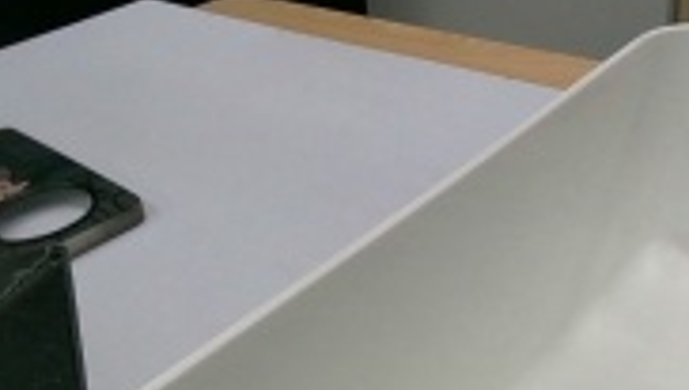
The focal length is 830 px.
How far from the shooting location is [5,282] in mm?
80

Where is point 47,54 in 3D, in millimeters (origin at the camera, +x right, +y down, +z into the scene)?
(-234, -111, 676)

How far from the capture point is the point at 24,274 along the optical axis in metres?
0.082

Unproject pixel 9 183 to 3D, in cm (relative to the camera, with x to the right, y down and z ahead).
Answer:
(-17.5, -0.5, 44.7)

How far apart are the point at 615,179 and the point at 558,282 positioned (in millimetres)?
45

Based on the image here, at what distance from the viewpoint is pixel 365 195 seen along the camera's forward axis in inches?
16.03

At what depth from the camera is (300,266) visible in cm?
35.9

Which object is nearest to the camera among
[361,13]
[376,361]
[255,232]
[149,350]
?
[376,361]

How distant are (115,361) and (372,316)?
154mm

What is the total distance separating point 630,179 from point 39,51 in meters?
0.533

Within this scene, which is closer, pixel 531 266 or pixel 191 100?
pixel 531 266

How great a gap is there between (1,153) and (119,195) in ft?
0.345

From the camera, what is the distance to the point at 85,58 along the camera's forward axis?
0.652 m

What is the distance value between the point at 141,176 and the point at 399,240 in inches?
11.15

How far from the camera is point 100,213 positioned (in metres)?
0.405

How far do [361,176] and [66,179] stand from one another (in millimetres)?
155

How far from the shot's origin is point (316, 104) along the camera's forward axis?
20.22 inches

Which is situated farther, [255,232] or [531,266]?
[255,232]

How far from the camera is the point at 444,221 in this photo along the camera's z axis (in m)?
0.216

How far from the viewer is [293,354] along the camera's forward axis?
7.29 inches

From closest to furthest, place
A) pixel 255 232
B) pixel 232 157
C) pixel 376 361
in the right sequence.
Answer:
pixel 376 361 < pixel 255 232 < pixel 232 157

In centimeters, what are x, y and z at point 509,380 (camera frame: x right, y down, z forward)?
(5.4, 6.1, 26.5)
